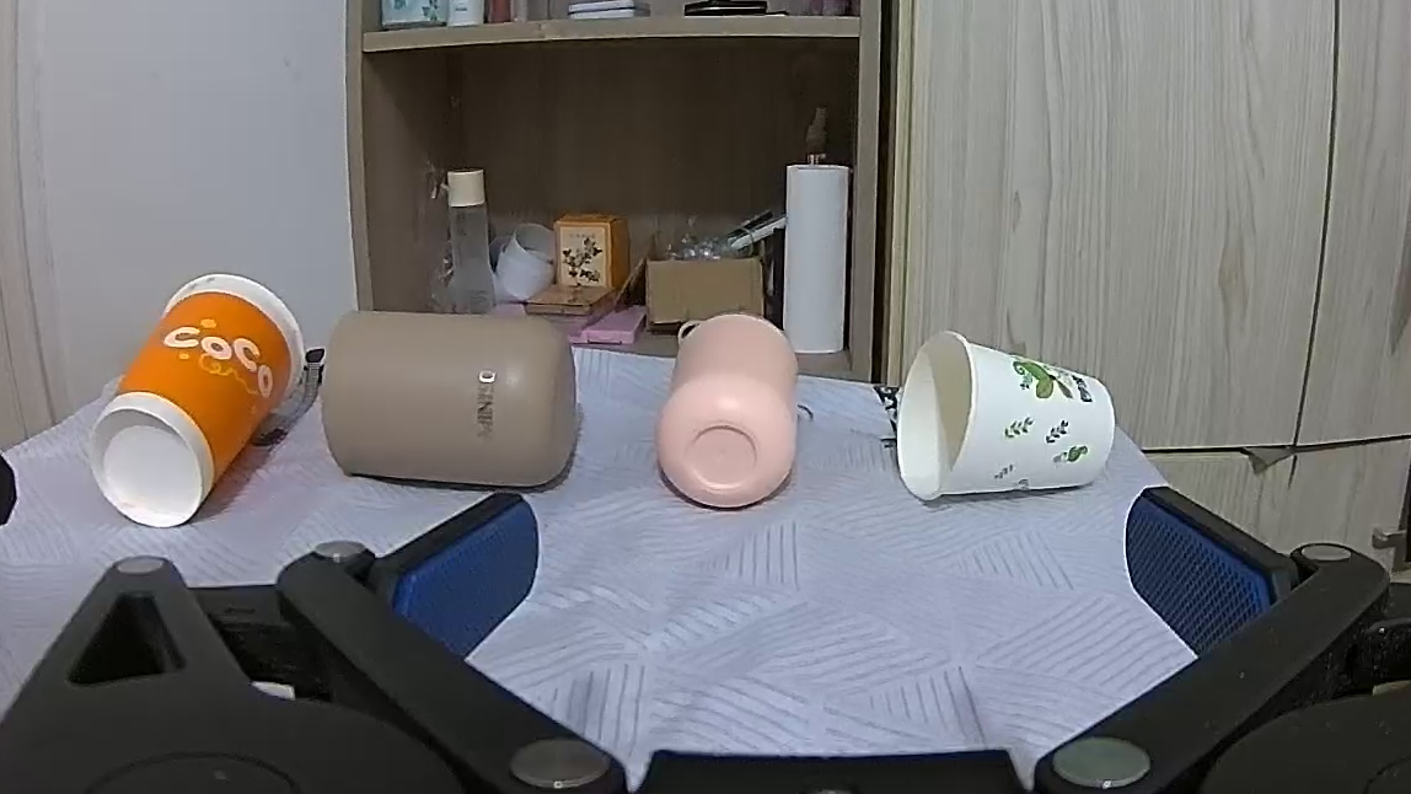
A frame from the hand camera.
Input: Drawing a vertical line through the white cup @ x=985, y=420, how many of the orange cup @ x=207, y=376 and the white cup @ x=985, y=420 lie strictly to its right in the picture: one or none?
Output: none
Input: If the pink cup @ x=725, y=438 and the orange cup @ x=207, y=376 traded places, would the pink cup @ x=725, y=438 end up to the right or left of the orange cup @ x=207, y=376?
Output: left
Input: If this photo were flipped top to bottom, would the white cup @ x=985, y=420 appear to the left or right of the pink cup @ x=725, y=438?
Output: right
